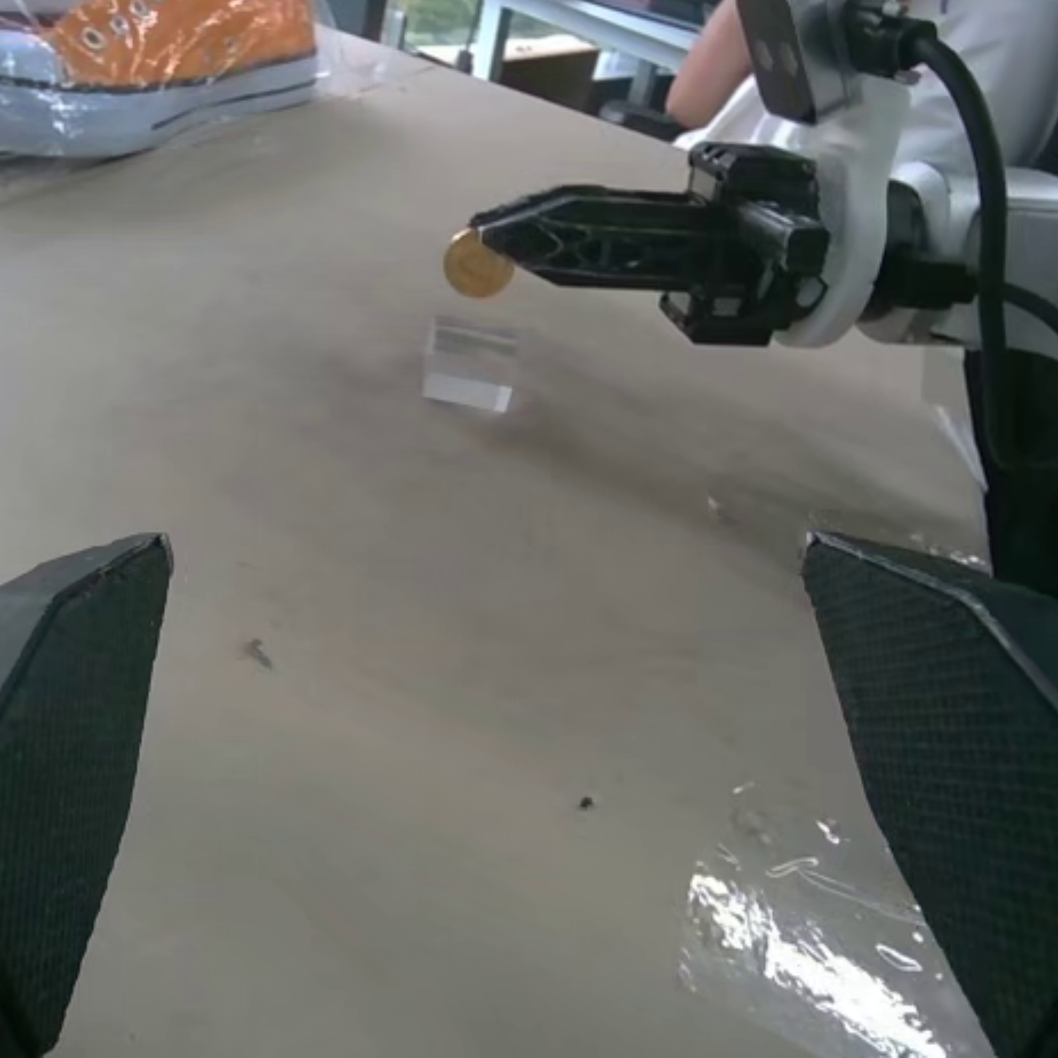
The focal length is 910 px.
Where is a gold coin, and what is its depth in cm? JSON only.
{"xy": [478, 270], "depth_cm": 31.0}
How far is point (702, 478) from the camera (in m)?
0.305
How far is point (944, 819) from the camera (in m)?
0.074
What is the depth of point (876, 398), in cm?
38.8
